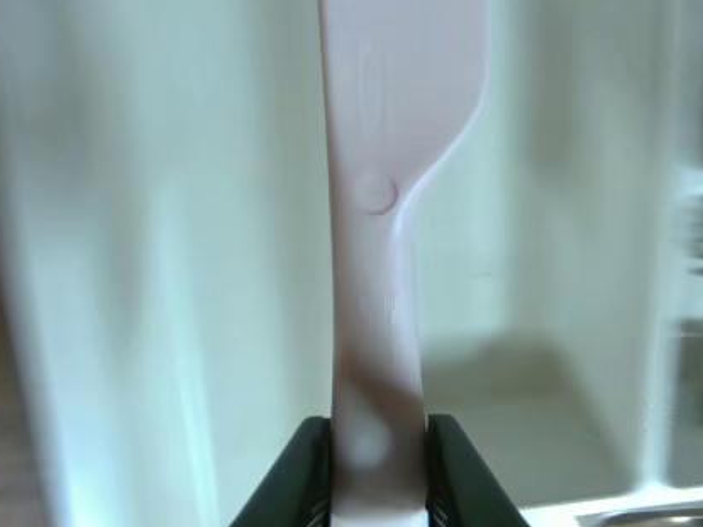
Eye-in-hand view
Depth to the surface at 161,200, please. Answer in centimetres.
18.7 centimetres
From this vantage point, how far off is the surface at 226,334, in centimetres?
20.1 centimetres
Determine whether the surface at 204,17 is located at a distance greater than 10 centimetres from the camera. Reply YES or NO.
YES
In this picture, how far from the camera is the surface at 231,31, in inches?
6.9 inches
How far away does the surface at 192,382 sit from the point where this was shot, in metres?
0.204 metres
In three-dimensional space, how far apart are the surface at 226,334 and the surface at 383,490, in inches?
4.5 inches
